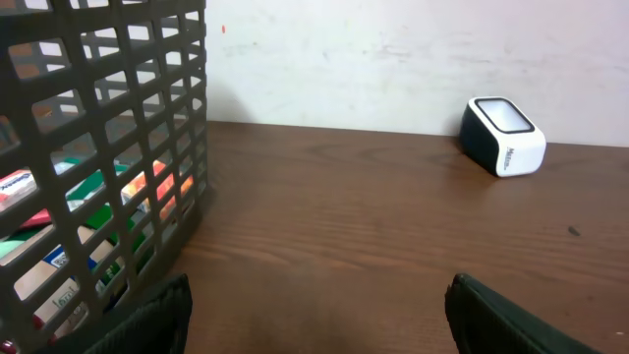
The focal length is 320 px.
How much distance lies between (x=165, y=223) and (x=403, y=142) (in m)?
0.429

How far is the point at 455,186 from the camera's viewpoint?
0.458 metres

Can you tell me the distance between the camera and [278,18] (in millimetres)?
525

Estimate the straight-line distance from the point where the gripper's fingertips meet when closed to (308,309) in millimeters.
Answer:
198

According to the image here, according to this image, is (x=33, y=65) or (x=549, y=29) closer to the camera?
(x=33, y=65)

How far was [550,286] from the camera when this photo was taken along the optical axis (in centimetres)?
30.8

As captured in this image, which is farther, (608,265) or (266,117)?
(266,117)

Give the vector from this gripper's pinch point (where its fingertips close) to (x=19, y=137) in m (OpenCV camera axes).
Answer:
(-0.117, -0.050, 0.029)

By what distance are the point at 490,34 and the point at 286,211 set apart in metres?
0.440

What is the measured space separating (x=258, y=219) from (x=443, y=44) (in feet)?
1.369

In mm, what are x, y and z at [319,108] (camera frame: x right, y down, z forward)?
(5, -129, 602)

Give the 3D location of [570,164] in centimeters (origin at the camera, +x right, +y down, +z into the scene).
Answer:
(42.5, -2.2, 53.0)

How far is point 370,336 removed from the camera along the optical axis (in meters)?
0.256

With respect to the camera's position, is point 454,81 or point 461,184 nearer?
point 461,184

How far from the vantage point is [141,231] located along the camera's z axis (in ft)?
0.803

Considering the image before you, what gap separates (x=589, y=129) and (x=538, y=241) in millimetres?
377

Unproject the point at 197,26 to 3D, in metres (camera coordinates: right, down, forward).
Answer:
(-0.104, -0.131, 0.275)

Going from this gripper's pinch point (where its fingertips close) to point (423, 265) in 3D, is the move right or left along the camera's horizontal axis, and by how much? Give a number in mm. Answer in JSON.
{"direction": "right", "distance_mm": 109}

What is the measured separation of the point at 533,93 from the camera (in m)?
0.561

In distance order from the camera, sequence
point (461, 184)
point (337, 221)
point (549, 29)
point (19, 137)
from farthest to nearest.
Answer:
point (549, 29) → point (461, 184) → point (337, 221) → point (19, 137)

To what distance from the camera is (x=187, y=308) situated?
10.0cm

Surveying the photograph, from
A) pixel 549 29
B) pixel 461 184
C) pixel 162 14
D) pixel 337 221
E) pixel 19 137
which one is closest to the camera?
pixel 19 137

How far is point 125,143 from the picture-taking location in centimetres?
19.8

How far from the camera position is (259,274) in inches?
12.05

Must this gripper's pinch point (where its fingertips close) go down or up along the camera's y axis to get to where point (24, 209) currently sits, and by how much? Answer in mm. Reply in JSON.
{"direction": "up", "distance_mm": 20}

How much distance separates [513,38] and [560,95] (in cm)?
14.4

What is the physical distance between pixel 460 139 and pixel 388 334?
40.4cm
